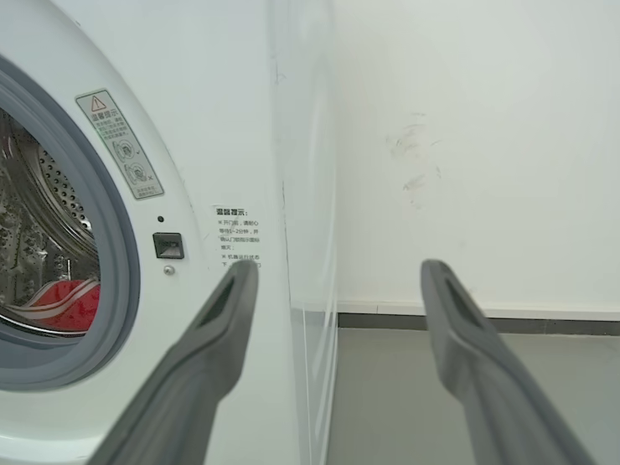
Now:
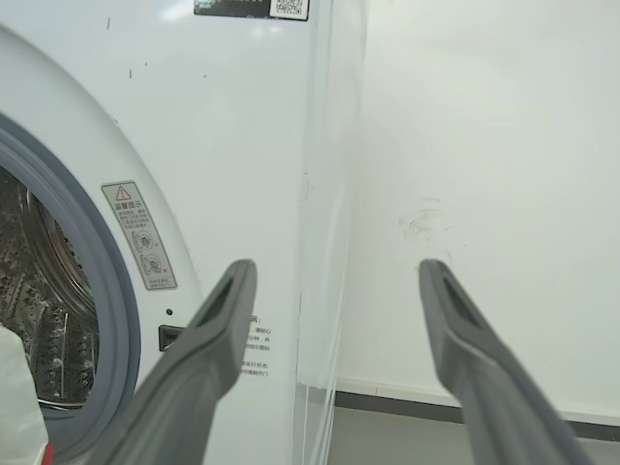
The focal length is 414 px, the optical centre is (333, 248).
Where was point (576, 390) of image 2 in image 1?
[565, 292]
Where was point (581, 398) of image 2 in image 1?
[571, 298]
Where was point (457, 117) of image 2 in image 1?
[436, 23]
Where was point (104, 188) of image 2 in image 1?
[78, 100]
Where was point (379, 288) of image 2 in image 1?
[370, 210]
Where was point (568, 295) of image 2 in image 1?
[556, 199]
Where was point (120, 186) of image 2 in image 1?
[93, 96]
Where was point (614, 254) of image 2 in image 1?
[600, 153]
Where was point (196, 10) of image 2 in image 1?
out of view
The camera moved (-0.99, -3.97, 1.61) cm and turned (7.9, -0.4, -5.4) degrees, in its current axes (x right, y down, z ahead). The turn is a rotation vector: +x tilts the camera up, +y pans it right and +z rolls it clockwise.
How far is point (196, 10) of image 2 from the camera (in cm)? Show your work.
Same point in image 1: out of view, so can't triangulate
Depth by eye ≈ 23.6 cm
